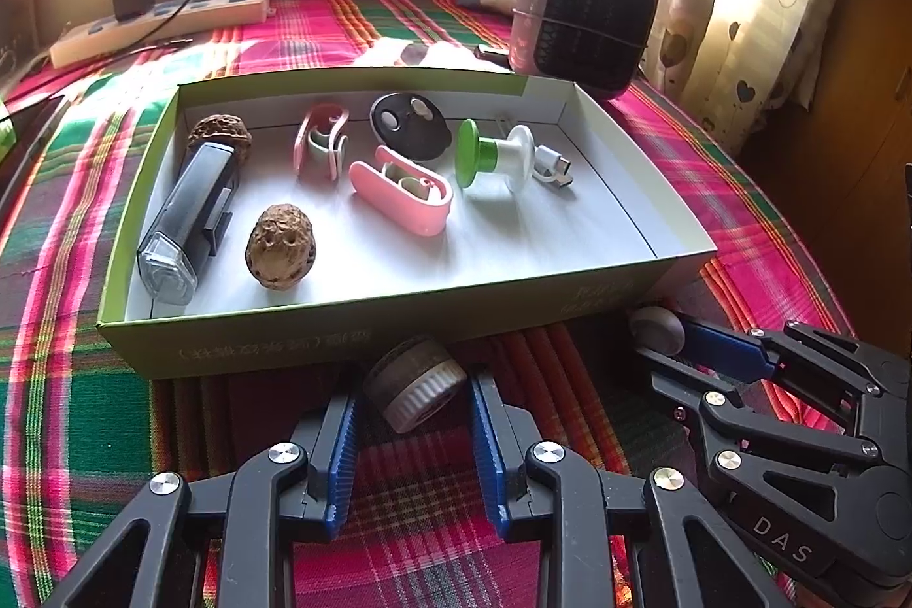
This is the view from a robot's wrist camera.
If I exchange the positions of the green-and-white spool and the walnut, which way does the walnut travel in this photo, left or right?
Right.

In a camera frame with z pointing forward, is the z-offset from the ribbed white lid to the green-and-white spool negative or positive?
Positive.

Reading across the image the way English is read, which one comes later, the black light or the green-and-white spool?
The green-and-white spool.

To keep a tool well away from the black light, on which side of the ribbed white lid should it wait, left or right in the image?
Right.

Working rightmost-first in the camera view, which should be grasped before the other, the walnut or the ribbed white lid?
The ribbed white lid.

